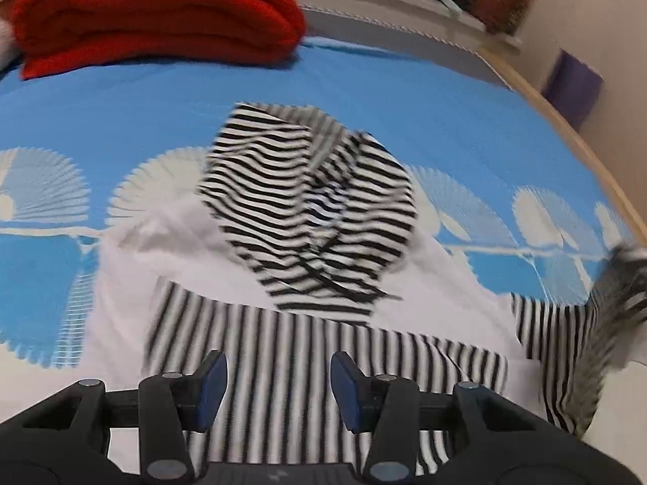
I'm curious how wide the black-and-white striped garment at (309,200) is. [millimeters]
Something like 252 mm.
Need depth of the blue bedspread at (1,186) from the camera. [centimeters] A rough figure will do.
It's roughly 40 cm from the lens.
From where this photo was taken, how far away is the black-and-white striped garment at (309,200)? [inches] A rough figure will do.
Roughly 17 in.
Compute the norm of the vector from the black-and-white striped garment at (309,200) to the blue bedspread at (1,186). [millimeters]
Approximately 418 mm.
